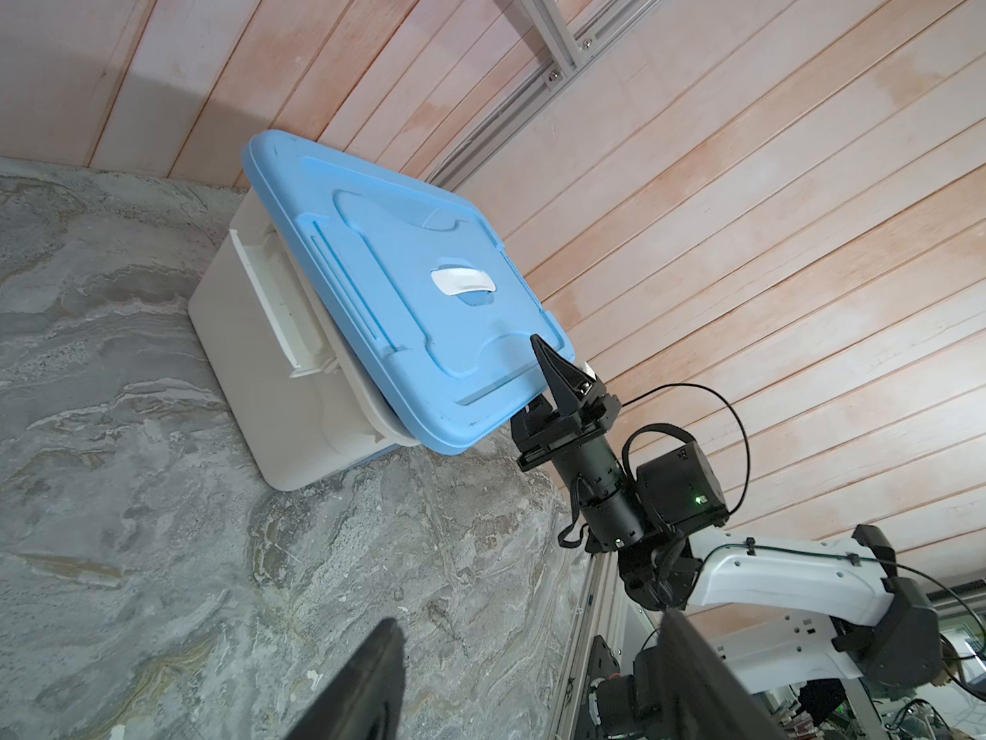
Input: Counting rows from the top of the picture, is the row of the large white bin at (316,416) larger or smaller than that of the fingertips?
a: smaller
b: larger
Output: a
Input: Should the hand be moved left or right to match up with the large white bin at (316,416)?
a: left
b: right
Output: a
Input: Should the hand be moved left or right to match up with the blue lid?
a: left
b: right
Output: a
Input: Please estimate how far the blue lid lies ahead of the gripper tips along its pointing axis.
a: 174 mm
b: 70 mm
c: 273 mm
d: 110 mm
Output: c
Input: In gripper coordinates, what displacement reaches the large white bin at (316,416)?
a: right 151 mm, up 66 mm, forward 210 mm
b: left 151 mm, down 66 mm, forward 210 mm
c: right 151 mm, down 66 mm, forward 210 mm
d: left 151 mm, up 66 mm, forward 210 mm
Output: b
